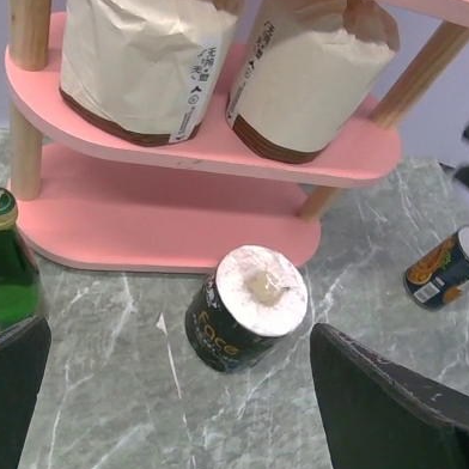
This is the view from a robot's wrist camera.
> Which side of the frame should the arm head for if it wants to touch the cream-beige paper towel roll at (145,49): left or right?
left
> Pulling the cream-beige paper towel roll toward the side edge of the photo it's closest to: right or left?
left
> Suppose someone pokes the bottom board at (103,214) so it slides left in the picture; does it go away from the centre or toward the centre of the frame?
away from the centre
